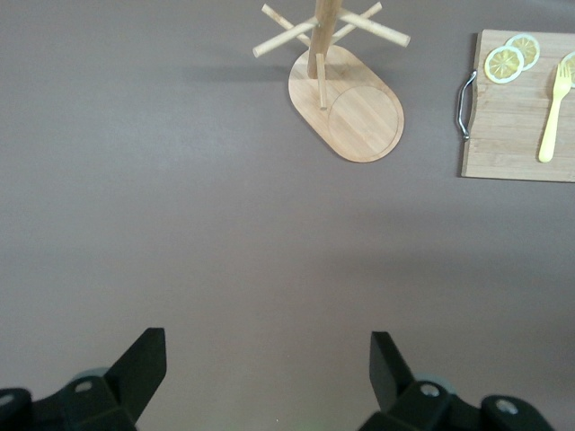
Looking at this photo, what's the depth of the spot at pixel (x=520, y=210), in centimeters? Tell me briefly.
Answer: About 61.9 cm from the camera.
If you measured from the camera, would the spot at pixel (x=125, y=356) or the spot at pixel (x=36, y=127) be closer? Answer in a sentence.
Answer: The spot at pixel (x=125, y=356) is closer.
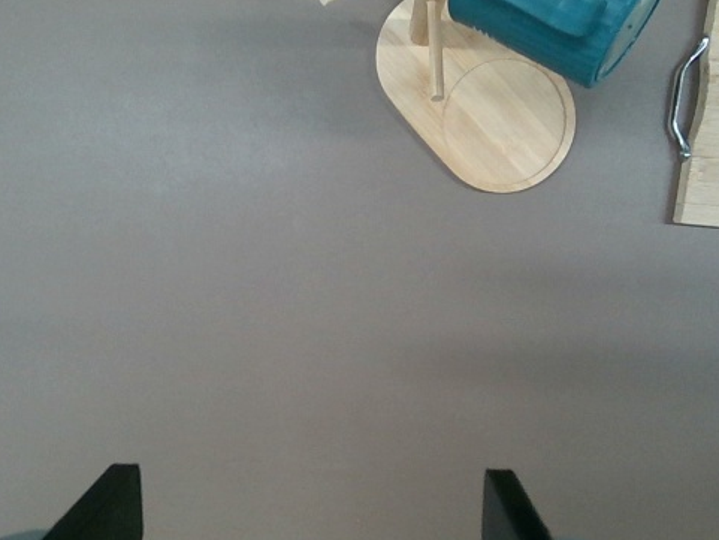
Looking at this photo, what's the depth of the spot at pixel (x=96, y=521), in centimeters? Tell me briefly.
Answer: About 12.1 cm from the camera.
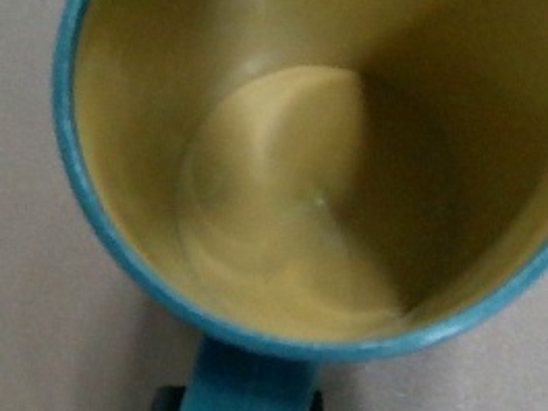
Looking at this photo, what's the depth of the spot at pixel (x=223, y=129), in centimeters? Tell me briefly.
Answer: About 20.3 cm from the camera.
